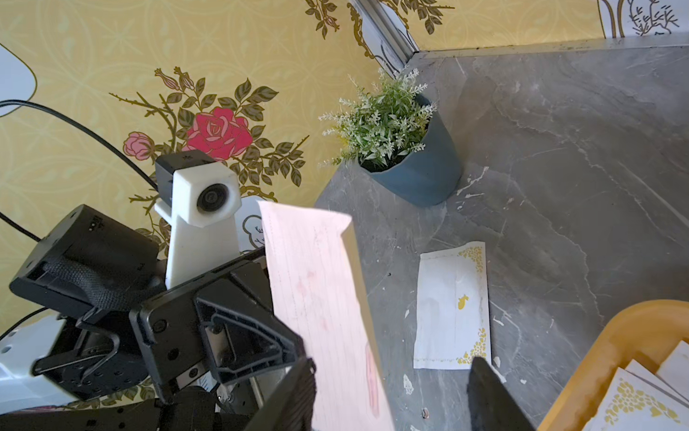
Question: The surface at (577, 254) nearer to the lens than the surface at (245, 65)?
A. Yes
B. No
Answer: A

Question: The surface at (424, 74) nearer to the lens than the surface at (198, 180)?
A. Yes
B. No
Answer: B

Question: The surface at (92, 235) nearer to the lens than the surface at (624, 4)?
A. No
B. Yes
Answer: B

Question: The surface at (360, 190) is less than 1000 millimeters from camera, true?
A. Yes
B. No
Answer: A

